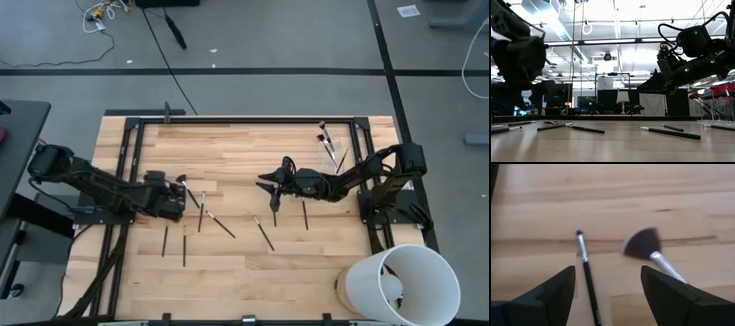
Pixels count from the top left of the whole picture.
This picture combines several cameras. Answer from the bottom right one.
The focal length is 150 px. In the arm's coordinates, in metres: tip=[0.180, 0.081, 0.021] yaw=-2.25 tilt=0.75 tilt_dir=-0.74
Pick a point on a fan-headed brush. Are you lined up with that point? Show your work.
Fan-headed brush: pixel (649, 250)
Where the gripper would land if lowered straight down: (604, 281)
Offset right in the image ≈ 0.047 m
Offset up in the image ≈ 0.031 m
Image right, in the arm's axes = (cos(yaw), sin(yaw)) = (cos(-2.25), sin(-2.25)) = (-0.628, -0.778)
Image up, in the arm's axes = (-sin(yaw), cos(yaw)) = (0.778, -0.628)
Move = offset right × image right + offset up × image up = 0.047 × (-0.628, -0.778) + 0.031 × (0.778, -0.628) = (-0.005, -0.056) m
Goal = tip + move = (0.180, 0.081) + (-0.005, -0.056) = (0.175, 0.025) m
Length of the move = √((-0.005)² + (-0.056)²) = 0.056 m
Lined up (within 0.02 m)? 0.056 ≥ 0.02, so no
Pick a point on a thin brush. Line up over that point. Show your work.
Thin brush: pixel (587, 277)
Where the gripper would land if lowered straight down: (604, 281)
Offset right in the image ≈ -0.017 m
Offset up in the image ≈ 0.003 m
Image right, in the arm's axes = (cos(yaw), sin(yaw)) = (cos(-2.25), sin(-2.25)) = (-0.628, -0.778)
Image up, in the arm's axes = (-sin(yaw), cos(yaw)) = (0.778, -0.628)
Move = offset right × image right + offset up × image up = -0.017 × (-0.628, -0.778) + 0.003 × (0.778, -0.628) = (0.013, 0.011) m
Goal = tip + move = (0.180, 0.081) + (0.013, 0.011) = (0.193, 0.092) m
Length of the move = √(0.013² + 0.011²) = 0.017 m
Lined up before the move (within 0.02 m)? 0.017 < 0.02, so yes
